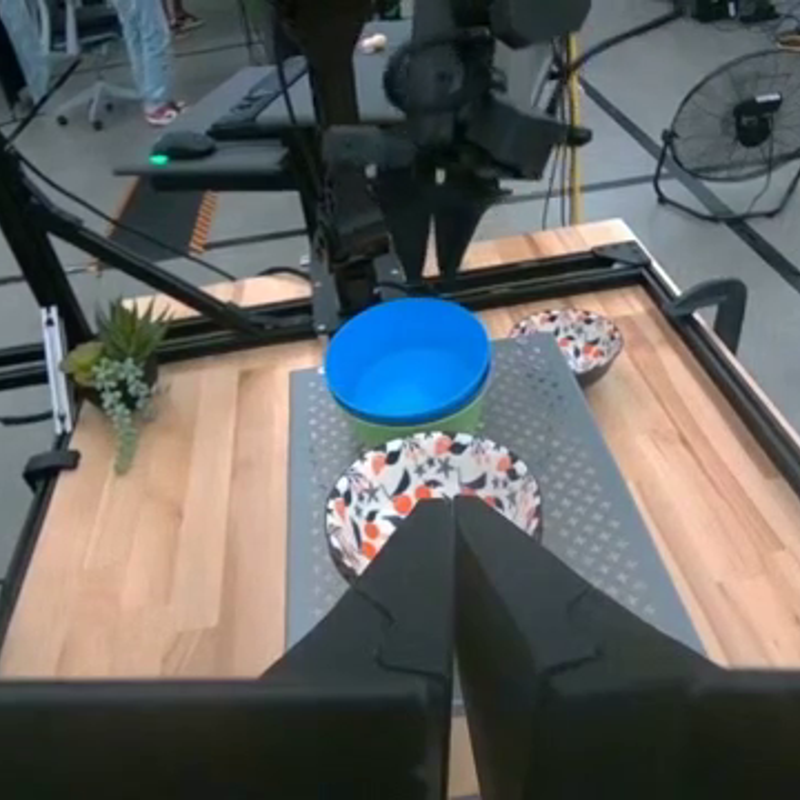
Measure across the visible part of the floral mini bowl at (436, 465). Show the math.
True size ≈ 11.9 cm
Opposite edges: (327, 519), (530, 473)
Size in the image = √((530 - 327)² + (519 - 473)²) = 208 px
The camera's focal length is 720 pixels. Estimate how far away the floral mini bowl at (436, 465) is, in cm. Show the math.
Depth = focal length · true size / size in the image = 720 · 11.9 / 208 = 41.2 cm
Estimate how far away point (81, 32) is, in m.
4.57
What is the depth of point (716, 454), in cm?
69.4
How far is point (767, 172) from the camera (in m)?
2.67
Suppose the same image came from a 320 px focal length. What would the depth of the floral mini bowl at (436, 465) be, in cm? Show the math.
Depth = focal length · true size / size in the image = 320 · 11.9 / 208 = 18.3 cm
